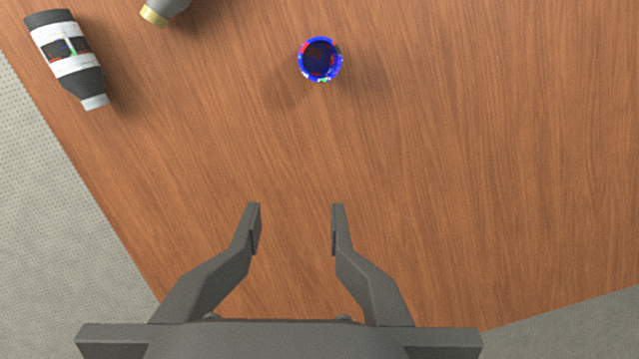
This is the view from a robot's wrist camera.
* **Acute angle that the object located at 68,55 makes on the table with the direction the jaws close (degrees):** 72
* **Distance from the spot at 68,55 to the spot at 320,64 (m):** 0.307
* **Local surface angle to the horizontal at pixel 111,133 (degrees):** 0
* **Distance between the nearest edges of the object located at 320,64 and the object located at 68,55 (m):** 0.249
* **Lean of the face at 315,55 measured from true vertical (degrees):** 90
